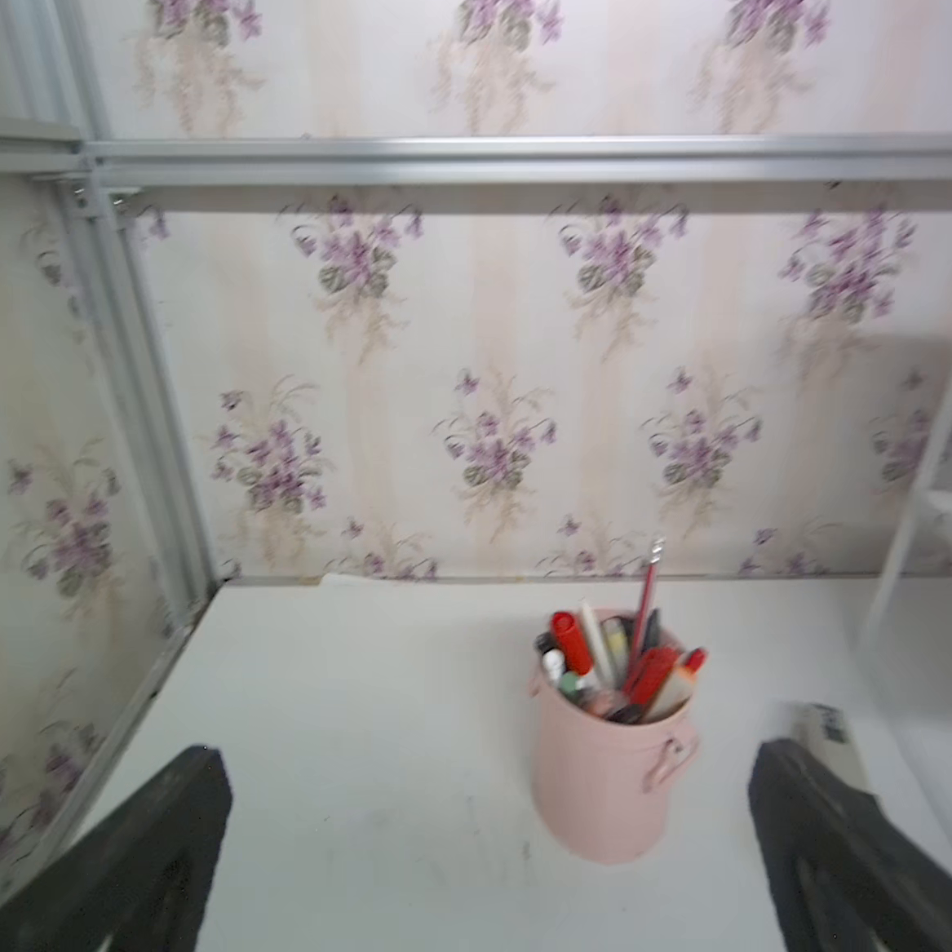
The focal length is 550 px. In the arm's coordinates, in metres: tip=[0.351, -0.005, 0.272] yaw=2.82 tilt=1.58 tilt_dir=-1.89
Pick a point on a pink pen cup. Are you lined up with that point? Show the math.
Pink pen cup: pixel (604, 777)
Spot straight below the gripper: below the image
Offset right in the image ≈ 0.061 m
Offset up in the image ≈ 0.142 m
Image right, in the arm's axes = (cos(yaw), sin(yaw)) = (cos(2.82), sin(2.82)) = (-0.949, 0.316)
Image up, in the arm's axes = (-sin(yaw), cos(yaw)) = (-0.316, -0.949)
Move = offset right · image right + offset up · image up = 0.061 · (-0.949, 0.316) + 0.142 · (-0.316, -0.949) = (-0.103, -0.115) m
New position = tip + move = (0.351, -0.005) + (-0.103, -0.115) = (0.248, -0.120) m
Length of the move = √((-0.103)² + (-0.115)²) = 0.154 m
Lined up (within 0.02 m)? 0.154 ≥ 0.02, so no
